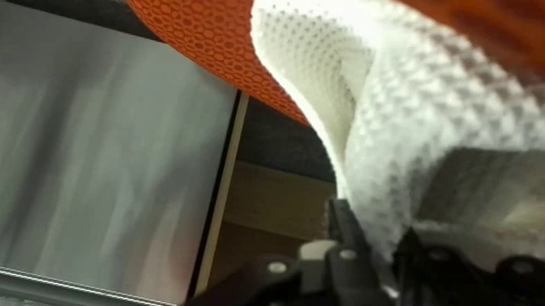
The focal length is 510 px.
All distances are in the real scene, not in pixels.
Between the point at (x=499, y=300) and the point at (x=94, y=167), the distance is 101.9 cm.
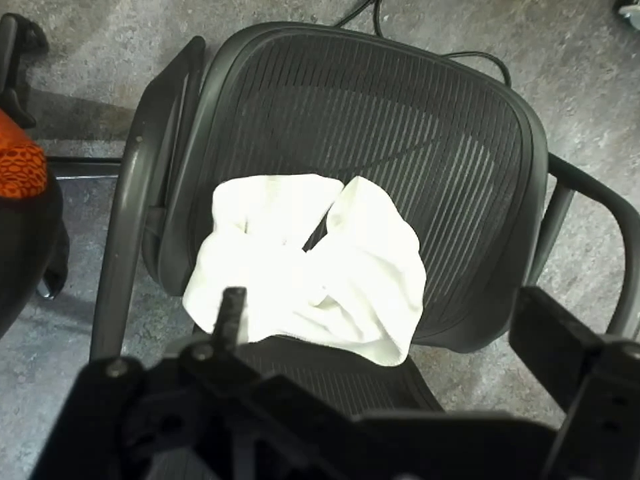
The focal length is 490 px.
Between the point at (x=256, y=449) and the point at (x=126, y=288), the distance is 42.2 cm.
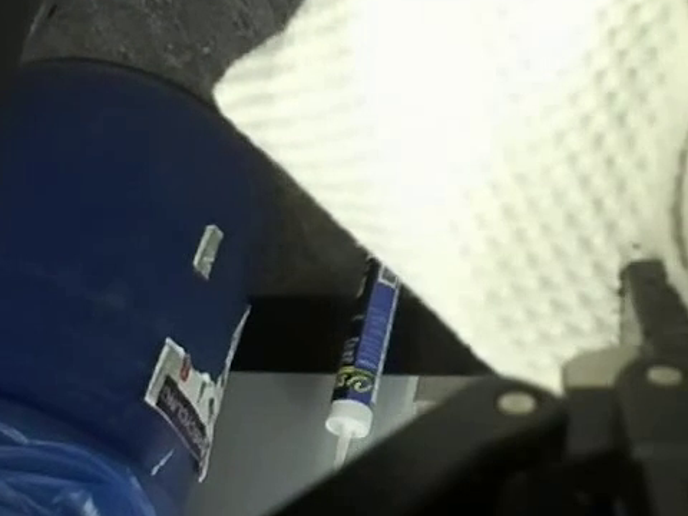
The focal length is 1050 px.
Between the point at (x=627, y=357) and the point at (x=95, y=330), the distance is 117.9 cm.
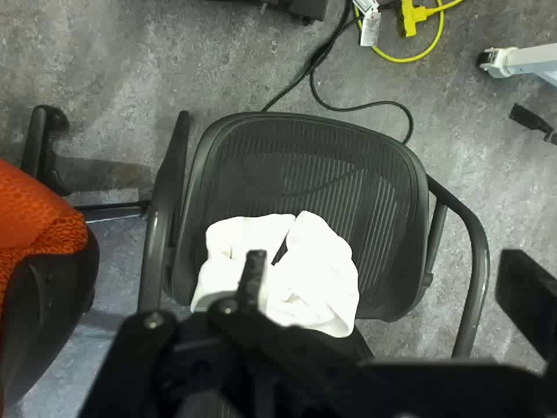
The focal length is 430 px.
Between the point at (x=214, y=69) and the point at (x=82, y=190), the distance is 52.5 cm.
